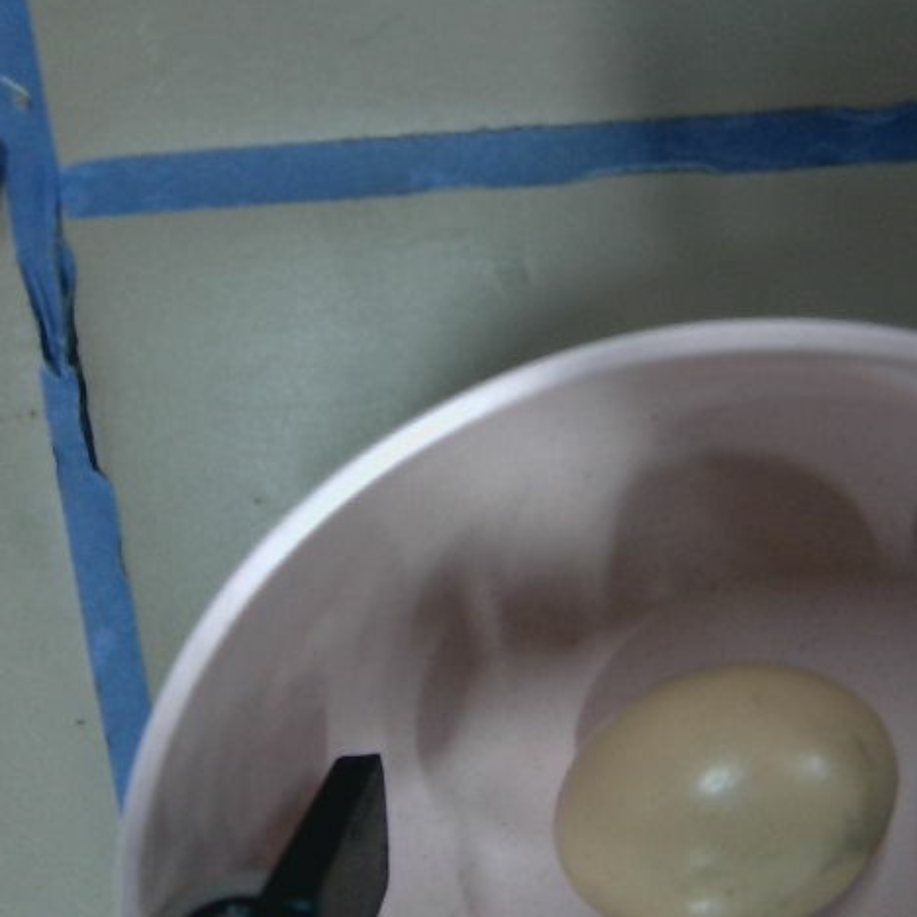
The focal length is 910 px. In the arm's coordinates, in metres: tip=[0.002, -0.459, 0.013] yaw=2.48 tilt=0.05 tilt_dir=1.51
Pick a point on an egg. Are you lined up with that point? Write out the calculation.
Egg: pixel (733, 794)
Where the gripper would land: (655, 776)
Offset right in the picture ≈ 0.011 m
Offset up in the picture ≈ 0.007 m
Picture right, in the arm's axes = (cos(yaw), sin(yaw)) = (cos(2.48), sin(2.48)) = (-0.789, 0.614)
Picture up, in the arm's axes = (-sin(yaw), cos(yaw)) = (-0.614, -0.789)
Move = offset right · picture right + offset up · picture up = 0.011 · (-0.789, 0.614) + 0.007 · (-0.614, -0.789) = (-0.013, 0.001) m
Target = tip + move = (0.002, -0.459) + (-0.013, 0.001) = (-0.011, -0.458) m
Distance to move = √((-0.013)² + 0.001²) = 0.013 m
Lined up (within 0.02 m)? 0.013 < 0.02, so yes
